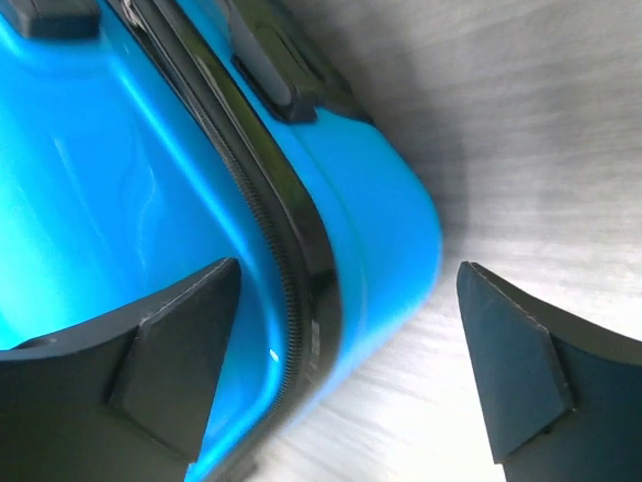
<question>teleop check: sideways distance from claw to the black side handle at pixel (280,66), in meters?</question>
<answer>Roughly 0.025 meters left for the black side handle at pixel (280,66).</answer>
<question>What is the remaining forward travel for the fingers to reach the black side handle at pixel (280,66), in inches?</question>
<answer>Roughly 2.6 inches.</answer>
